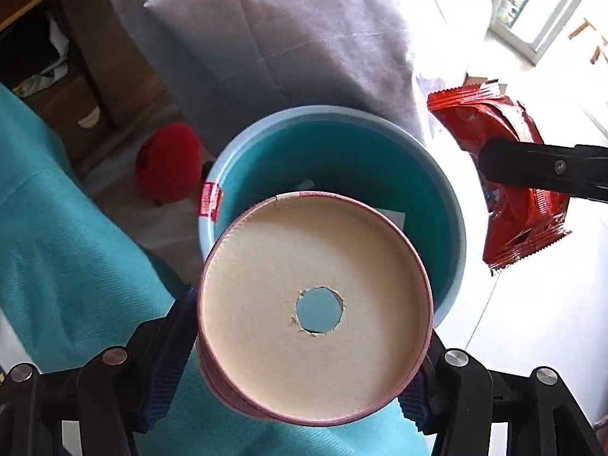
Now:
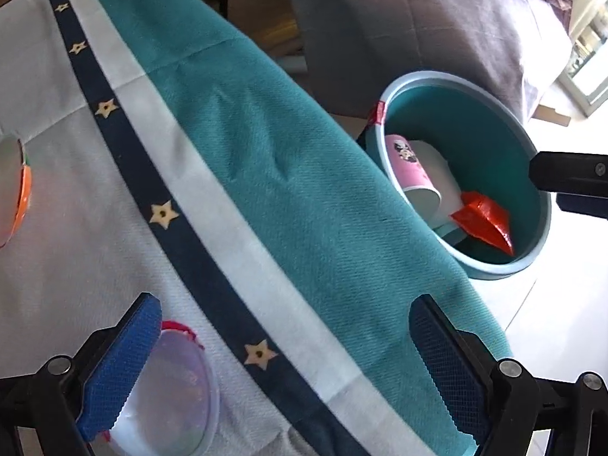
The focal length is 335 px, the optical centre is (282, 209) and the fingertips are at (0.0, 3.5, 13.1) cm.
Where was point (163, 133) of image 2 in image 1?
out of view
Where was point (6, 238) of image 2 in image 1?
out of view
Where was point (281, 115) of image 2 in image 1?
[64, 269]
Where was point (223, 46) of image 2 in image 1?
[19, 192]
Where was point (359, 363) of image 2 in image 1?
out of view
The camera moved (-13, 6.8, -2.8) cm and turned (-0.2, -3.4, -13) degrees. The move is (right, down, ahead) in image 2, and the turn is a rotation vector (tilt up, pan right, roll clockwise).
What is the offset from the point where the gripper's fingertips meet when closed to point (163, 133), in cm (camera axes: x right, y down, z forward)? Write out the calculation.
Same point in image 1: out of view, so can't triangulate
Estimated depth ≈ 19.6 cm
Right of the camera ≈ -7.4 cm
Down from the camera ≈ -4.8 cm
Offset = (right, down, depth) − fingertips = (-7.4, -4.8, 19.6) − (0.0, 3.5, 13.1) = (-7.4, -8.3, 6.5) cm
Would closing now pinch that exact spot? no
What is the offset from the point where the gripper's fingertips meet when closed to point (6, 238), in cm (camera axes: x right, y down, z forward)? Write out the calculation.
Same point in image 1: out of view, so can't triangulate
Estimated depth ≈ 14.0 cm
Right of the camera ≈ -15.4 cm
Down from the camera ≈ 1.6 cm
Offset = (right, down, depth) − fingertips = (-15.4, 1.6, 14.0) − (0.0, 3.5, 13.1) = (-15.4, -1.9, 0.9) cm
Would closing now pinch that exact spot? no
